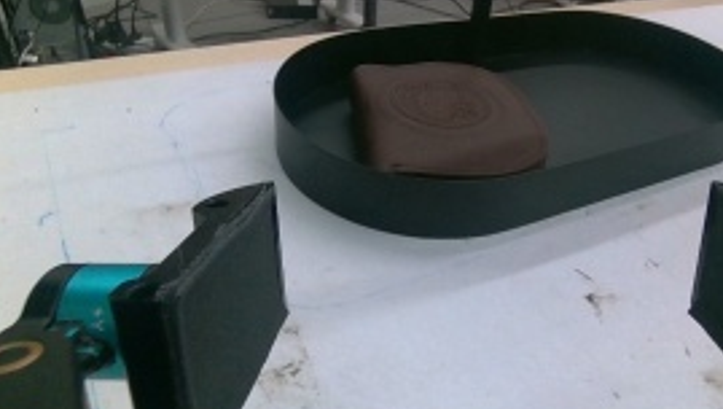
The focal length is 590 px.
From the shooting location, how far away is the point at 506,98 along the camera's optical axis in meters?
0.289

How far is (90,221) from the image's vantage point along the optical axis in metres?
0.249

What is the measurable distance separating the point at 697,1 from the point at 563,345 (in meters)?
0.520

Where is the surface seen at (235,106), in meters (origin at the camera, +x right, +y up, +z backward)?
(-0.067, 0.053, -0.329)

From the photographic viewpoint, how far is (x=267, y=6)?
7.042 feet

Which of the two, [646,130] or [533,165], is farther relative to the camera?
[646,130]

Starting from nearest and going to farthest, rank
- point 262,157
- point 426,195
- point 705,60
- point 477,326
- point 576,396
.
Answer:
point 576,396 < point 477,326 < point 426,195 < point 262,157 < point 705,60

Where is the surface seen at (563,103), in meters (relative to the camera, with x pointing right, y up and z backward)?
(0.125, 0.063, -0.351)

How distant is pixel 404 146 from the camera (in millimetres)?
249

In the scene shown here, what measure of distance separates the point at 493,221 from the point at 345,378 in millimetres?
96

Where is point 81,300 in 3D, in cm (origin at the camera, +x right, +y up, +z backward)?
(-3.6, -1.3, -8.2)

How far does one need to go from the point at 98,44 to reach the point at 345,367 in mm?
1832

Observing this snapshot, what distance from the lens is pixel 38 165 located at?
27.9 cm

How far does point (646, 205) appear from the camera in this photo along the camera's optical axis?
0.889 feet

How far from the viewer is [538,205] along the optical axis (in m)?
0.251

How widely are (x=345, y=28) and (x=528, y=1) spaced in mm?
859

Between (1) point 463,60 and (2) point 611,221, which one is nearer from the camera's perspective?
(2) point 611,221

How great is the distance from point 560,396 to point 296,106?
0.201 meters

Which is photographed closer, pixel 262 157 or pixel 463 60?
pixel 262 157

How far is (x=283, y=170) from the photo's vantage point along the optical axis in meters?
0.282

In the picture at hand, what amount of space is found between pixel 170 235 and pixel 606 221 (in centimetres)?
18.9

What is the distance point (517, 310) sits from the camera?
216mm

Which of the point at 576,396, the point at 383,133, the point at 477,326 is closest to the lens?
the point at 576,396
